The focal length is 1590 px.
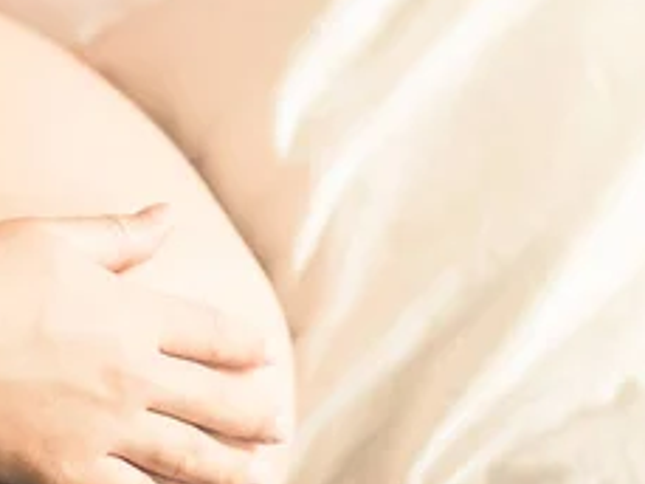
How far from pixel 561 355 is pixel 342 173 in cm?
14

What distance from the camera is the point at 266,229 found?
2.62 feet

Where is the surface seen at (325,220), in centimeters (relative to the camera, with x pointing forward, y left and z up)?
(78, 0, 1)

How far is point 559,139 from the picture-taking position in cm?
77

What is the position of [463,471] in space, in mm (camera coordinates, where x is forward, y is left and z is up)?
(740, -65, -106)

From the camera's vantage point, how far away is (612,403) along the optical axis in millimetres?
739

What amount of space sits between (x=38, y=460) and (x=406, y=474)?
18cm

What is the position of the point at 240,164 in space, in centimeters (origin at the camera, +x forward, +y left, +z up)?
(81, 4, 4)

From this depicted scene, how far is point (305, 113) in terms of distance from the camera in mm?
797

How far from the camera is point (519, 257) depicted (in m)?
0.76

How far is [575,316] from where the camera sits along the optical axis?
0.75 meters

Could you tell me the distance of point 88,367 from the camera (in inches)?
27.3

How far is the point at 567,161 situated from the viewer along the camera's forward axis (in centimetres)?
76

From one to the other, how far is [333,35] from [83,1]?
173mm

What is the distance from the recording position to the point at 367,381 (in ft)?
2.53

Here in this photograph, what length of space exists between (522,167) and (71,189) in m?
0.22

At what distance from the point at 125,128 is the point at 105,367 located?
154 mm

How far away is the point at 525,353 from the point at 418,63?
16 centimetres
